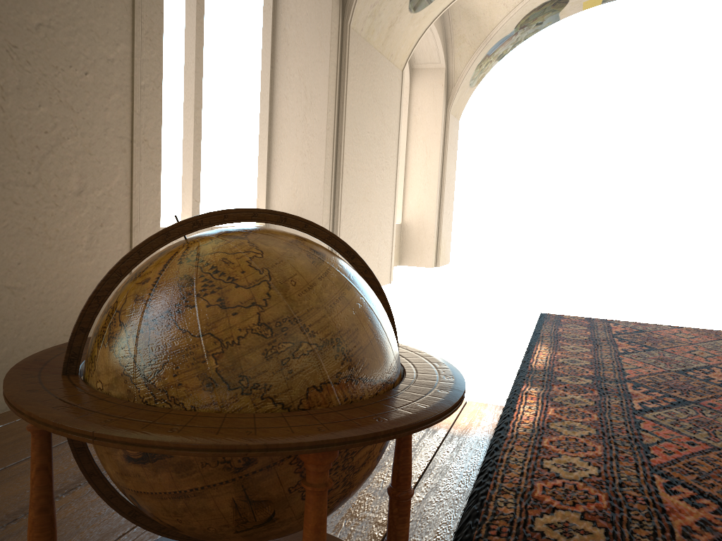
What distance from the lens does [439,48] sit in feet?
51.6

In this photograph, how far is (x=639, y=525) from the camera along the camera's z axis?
9.82ft

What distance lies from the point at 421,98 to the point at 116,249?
12.9 meters

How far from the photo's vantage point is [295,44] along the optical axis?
916 centimetres

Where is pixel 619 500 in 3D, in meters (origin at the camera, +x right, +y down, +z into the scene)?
(1.34, 1.13, 3.23)

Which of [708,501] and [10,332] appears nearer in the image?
[708,501]

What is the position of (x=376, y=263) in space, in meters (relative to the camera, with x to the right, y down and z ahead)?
(0.30, -0.36, 11.73)

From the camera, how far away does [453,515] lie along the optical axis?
3.04 m

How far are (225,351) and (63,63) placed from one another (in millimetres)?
3798

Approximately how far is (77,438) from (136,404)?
6.6 inches

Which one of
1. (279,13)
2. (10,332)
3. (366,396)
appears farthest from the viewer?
(279,13)

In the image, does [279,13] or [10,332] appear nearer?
[10,332]

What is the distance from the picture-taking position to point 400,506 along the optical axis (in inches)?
84.0

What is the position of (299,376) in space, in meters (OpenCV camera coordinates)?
(-0.14, 0.22, 1.46)

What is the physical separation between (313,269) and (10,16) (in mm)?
3500

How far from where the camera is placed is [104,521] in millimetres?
2813

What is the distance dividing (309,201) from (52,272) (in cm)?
522

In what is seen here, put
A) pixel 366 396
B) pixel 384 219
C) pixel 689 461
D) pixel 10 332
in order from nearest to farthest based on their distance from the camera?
pixel 366 396 < pixel 689 461 < pixel 10 332 < pixel 384 219

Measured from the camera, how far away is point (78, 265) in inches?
183

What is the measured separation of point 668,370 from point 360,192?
19.0ft

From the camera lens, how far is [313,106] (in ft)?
30.0

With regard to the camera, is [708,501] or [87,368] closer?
[87,368]

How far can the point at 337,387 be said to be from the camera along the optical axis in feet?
4.97
